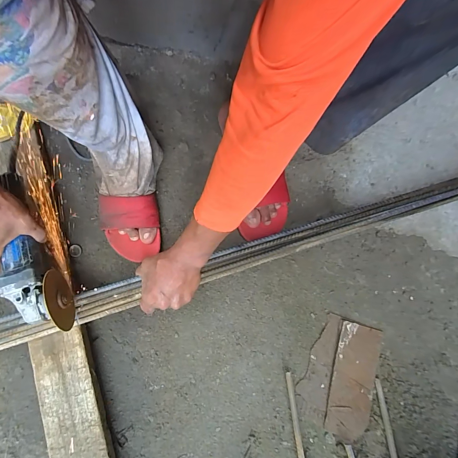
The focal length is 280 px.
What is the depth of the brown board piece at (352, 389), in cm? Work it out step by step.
Opposite edges: (361, 324), (343, 443)
Physical size ≈ 21.7 cm
Size in pixels = sqrt((361 - 343)^2 + (443 - 324)^2) = 120 px
Distance from the camera = focal length * physical size / size in pixels = 280 * 21.7 / 120 = 50.6 cm
